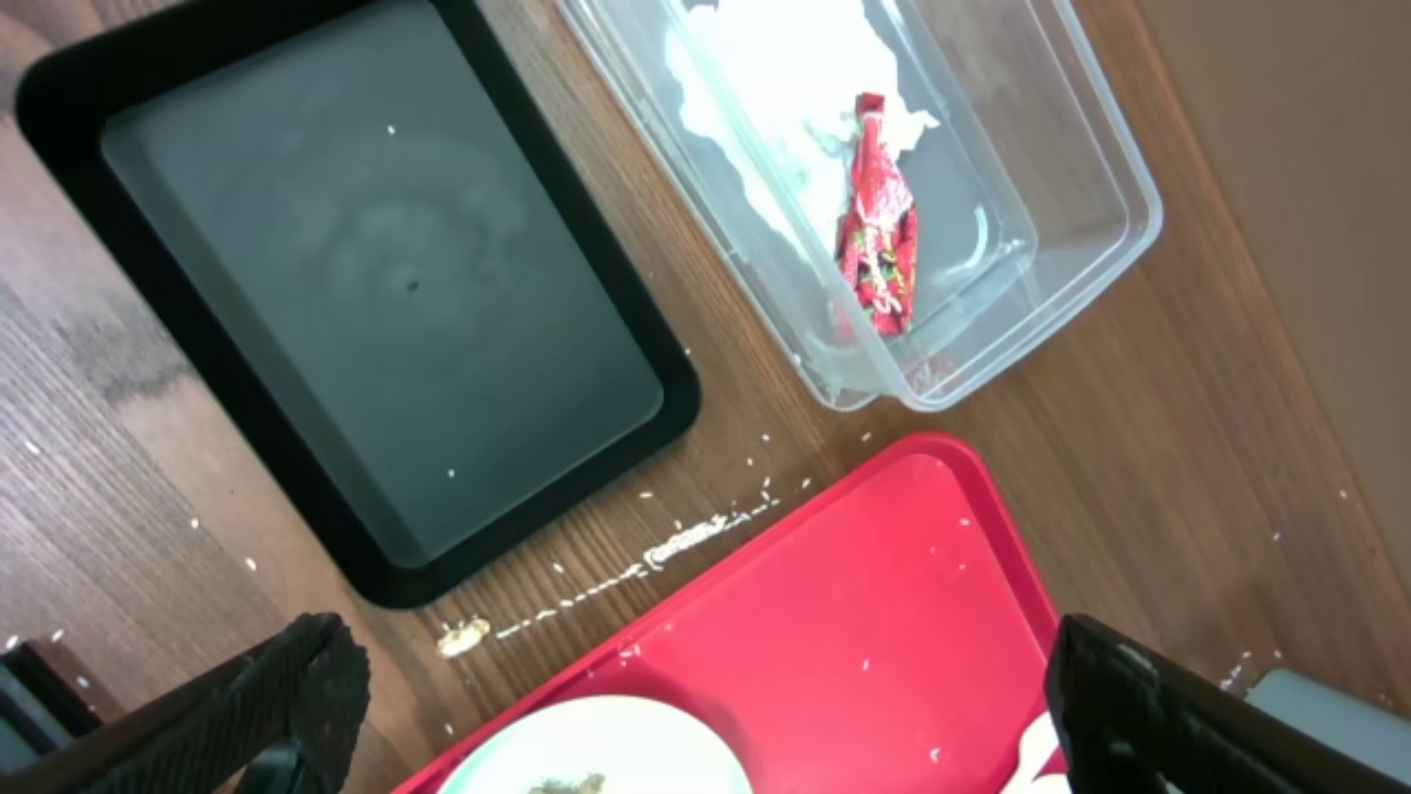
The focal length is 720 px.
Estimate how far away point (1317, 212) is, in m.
0.55
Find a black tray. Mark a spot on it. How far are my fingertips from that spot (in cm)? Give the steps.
Where the fingertips would meet: pixel (698, 652), depth ≈ 9.5 cm
Black tray: pixel (300, 153), depth ≈ 34.3 cm
Ahead = object depth − fingertip depth = 34.3 − 9.5 = 24.8 cm
Right of the fingertips ≈ -19.5 cm
Down from the fingertips ≈ -15.2 cm
Straight-line distance = √(ahead² + right² + down²) = √(24.8² + (-19.5)² + (-15.2)²) = 35.0 cm
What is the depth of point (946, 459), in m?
0.45
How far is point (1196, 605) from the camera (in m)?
0.52
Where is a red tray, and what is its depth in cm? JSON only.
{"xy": [849, 647], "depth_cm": 43.0}
